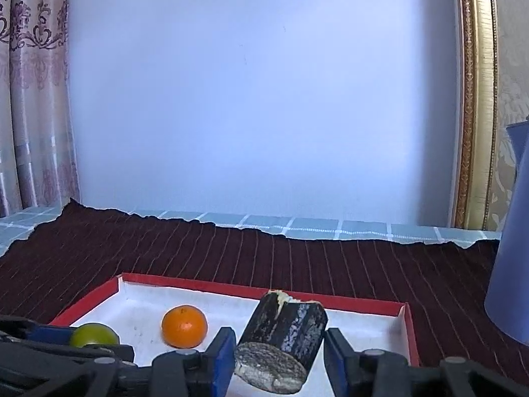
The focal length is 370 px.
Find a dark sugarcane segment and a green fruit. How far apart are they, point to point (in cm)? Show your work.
Dark sugarcane segment: pixel (282, 337), depth ≈ 12.7 cm
Green fruit: pixel (93, 332), depth ≈ 20.5 cm
Gap across the image ≈ 11.8 cm
Depth gap = 20.5 - 12.7 = 7.8 cm
Straight-line distance = √(gap across the image² + depth gap²) = √(11.8² + 7.8²) = 14.1 cm
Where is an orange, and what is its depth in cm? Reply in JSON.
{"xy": [185, 325], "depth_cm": 31.9}
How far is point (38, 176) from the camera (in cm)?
107.6
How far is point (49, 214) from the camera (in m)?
0.788
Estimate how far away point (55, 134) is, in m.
1.108
